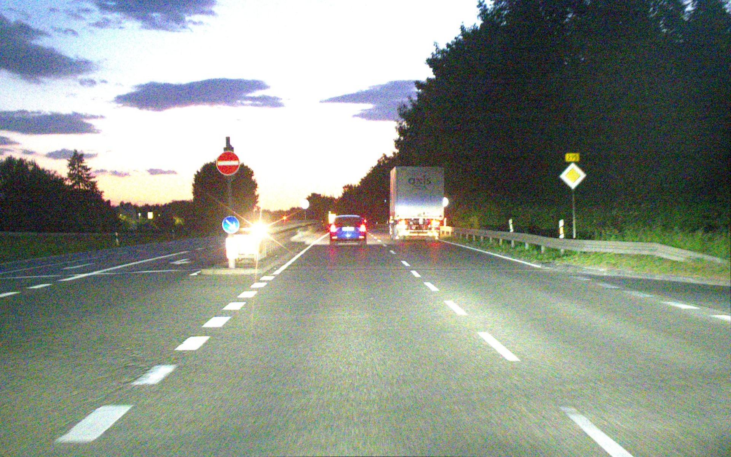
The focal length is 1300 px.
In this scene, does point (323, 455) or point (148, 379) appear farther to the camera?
point (148, 379)

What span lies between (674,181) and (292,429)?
1169 inches

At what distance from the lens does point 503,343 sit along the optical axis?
16.4 metres

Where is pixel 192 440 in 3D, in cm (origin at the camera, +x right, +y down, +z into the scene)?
(-123, 155, 940)

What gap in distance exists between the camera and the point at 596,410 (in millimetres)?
10796

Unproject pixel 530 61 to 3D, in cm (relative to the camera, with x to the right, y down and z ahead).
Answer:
(711, -683, 5545)

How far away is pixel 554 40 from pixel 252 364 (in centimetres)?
4507

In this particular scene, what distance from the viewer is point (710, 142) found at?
36.3 meters

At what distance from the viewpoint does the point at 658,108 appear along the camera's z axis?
122 feet

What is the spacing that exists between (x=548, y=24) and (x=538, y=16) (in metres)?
0.91

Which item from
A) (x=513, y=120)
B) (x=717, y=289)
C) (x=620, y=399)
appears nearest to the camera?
(x=620, y=399)

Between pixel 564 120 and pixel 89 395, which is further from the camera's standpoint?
pixel 564 120

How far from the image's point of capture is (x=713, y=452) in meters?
8.79

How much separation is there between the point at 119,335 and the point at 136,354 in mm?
2532

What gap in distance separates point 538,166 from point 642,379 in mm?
46139

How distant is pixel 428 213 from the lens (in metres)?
67.3

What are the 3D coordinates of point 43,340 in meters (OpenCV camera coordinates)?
(-4.19, 1.52, 17.12)

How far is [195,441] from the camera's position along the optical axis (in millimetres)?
9327

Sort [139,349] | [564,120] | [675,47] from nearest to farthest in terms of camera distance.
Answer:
[139,349] < [675,47] < [564,120]

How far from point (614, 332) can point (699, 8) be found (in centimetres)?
2428

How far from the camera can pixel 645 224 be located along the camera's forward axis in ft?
134

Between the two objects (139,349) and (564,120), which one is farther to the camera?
(564,120)

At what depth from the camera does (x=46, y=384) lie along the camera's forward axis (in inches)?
492
